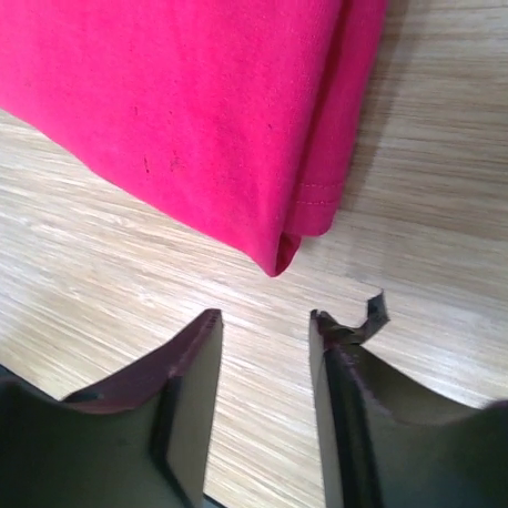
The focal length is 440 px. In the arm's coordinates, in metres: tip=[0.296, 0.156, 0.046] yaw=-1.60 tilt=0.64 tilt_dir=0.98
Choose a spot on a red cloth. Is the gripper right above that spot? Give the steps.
Red cloth: pixel (215, 108)
Spot straight below the gripper: (312, 272)
Gap right in the image: about -0.023 m
Gap up in the image: about 0.064 m
Image right, in the arm's axes = (cos(yaw), sin(yaw)) = (cos(-1.60), sin(-1.60)) = (-0.029, -1.000)
Image up, in the arm's axes = (-sin(yaw), cos(yaw)) = (1.000, -0.029)
Move = gap right * image right + gap up * image up = -0.023 * (-0.029, -1.000) + 0.064 * (1.000, -0.029) = (0.065, 0.021) m
Target = tip + move = (0.296, 0.156) + (0.065, 0.021) = (0.361, 0.177) m
Distance to move = sqrt(0.065^2 + 0.021^2) = 0.068 m
Lined up (within 0.02 m)? 0.068 >= 0.02, so no
